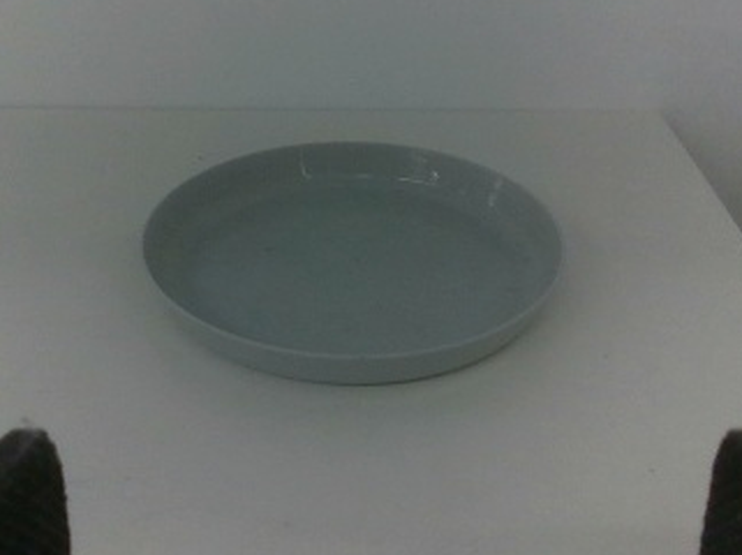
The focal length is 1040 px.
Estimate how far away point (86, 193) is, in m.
0.540
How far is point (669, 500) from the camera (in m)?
0.364
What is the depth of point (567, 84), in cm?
64.9
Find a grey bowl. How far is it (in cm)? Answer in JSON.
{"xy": [354, 262], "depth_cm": 48.1}
